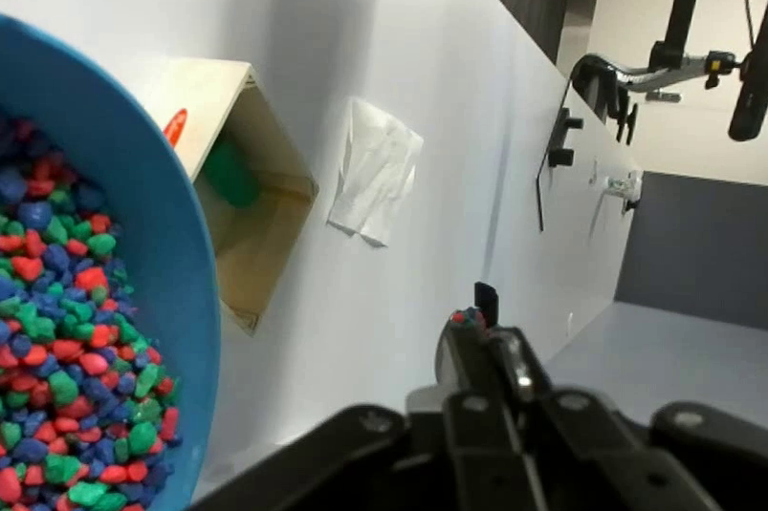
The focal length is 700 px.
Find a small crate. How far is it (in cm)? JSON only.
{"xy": [208, 87], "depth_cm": 43.0}
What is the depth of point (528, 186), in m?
1.39
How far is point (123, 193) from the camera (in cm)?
19.7
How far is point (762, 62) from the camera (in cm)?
82.8
